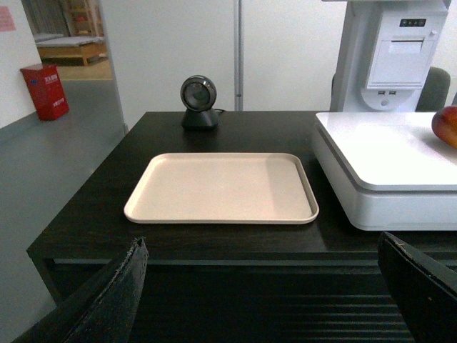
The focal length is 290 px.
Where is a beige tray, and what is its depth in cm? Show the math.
Position in the image: (235, 189)
Opposite edges: (135, 188), (310, 188)
Size in pixels = 310 − 135 = 175 px
True size ≈ 29.9 cm
Depth = focal length × true size ÷ size in pixels = 290 × 29.9 ÷ 175 = 49.5 cm
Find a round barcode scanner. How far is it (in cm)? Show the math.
Position in the image: (198, 93)
Opposite edges: (198, 75), (200, 130)
Size in pixels = √((200 − 198)² + (130 − 75)²) = 55 px
True size ≈ 13.5 cm
Depth = focal length × true size ÷ size in pixels = 290 × 13.5 ÷ 55 = 71.2 cm
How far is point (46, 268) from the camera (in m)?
0.402
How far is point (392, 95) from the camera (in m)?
0.636
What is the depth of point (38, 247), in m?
0.393
